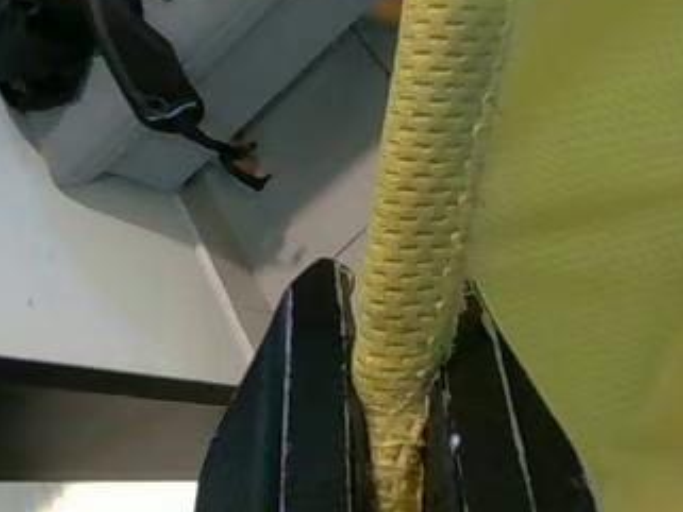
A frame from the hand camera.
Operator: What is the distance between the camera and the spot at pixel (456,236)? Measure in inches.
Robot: roughly 3 in
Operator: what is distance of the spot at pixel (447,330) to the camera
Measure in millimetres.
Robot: roughly 76 mm
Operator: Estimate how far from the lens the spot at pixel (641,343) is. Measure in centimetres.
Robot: roughly 14 cm
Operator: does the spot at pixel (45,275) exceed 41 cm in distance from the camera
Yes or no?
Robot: yes
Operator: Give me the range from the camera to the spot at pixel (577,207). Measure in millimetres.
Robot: roughly 125 mm
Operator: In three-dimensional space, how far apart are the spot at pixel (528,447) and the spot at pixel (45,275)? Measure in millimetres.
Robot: roughly 902 mm
